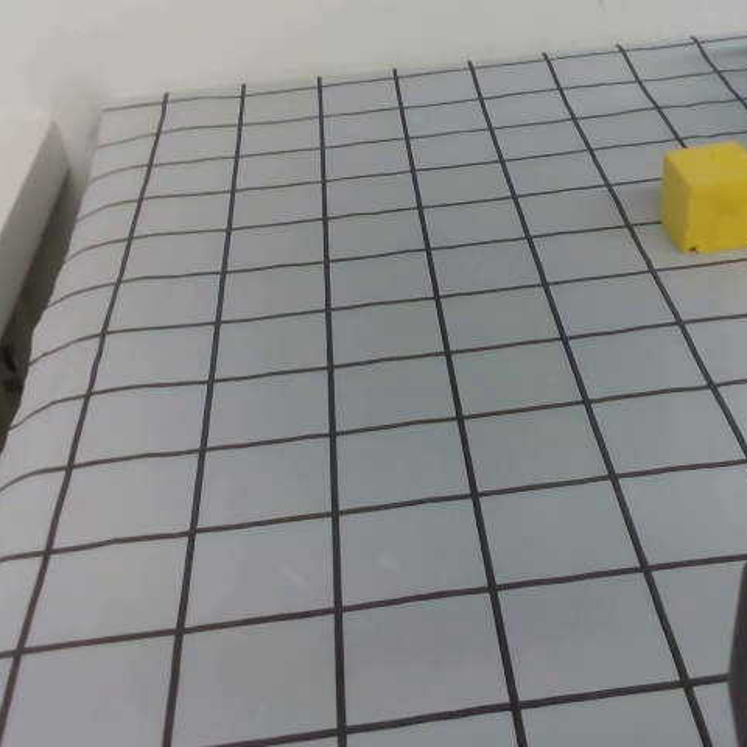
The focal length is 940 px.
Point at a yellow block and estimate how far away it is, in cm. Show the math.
Location: (715, 187)
Endpoints: (713, 145), (713, 251)
Apparent span = 251 - 145 = 106 px
True span ≈ 5.1 cm
Distance from the camera = focal length · true span / apparent span = 940 · 5.1 / 106 = 45.2 cm
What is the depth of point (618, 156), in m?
0.56
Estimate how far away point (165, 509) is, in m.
0.36
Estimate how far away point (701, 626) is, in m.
0.30
